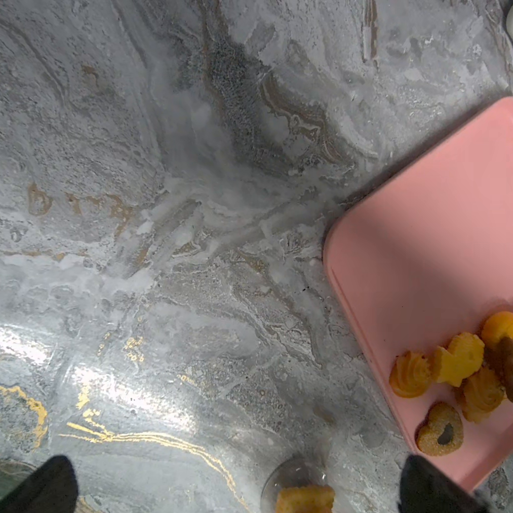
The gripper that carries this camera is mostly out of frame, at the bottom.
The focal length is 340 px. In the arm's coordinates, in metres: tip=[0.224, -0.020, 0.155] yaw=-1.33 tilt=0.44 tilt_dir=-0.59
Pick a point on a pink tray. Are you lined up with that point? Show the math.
Pink tray: pixel (444, 210)
Spot straight below the gripper: (168, 330)
Offset right in the picture ≈ 0.229 m
Offset up in the picture ≈ 0.077 m
Picture right, in the arm's axes = (cos(yaw), sin(yaw)) = (cos(-1.33), sin(-1.33)) = (0.238, -0.971)
Picture up, in the arm's axes = (-sin(yaw), cos(yaw)) = (0.971, 0.238)
Move = offset right × picture right + offset up × picture up = 0.229 × (0.238, -0.971) + 0.077 × (0.971, 0.238) = (0.129, -0.204) m
Goal = tip + move = (0.224, -0.020) + (0.129, -0.204) = (0.353, -0.224) m
Length of the move = √(0.129² + (-0.204)²) = 0.241 m
Lined up (within 0.02 m)? 0.241 ≥ 0.02, so no
